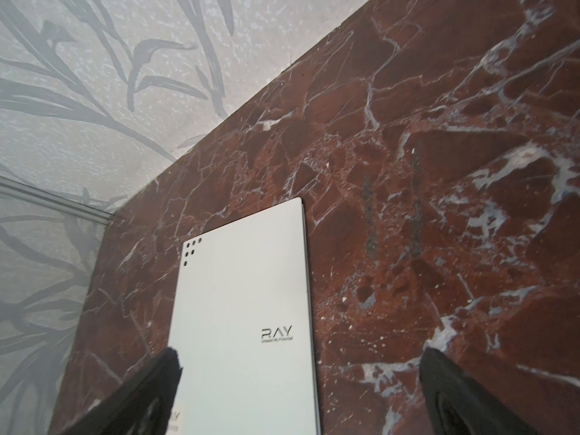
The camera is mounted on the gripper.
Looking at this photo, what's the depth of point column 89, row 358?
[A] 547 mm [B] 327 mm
A
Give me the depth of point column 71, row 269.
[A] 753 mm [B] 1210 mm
A
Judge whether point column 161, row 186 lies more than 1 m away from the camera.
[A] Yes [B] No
B
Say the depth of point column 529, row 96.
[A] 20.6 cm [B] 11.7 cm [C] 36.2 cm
A
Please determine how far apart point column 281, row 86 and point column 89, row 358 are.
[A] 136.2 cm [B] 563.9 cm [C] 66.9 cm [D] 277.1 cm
C
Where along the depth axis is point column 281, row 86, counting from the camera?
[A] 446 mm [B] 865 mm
A
